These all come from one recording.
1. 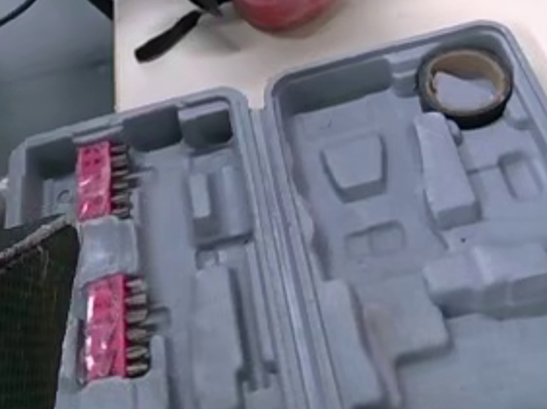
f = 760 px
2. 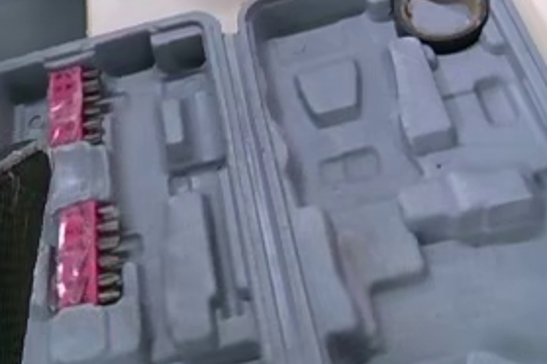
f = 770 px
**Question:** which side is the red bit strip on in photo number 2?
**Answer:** Left.

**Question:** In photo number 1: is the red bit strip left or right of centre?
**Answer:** Left.

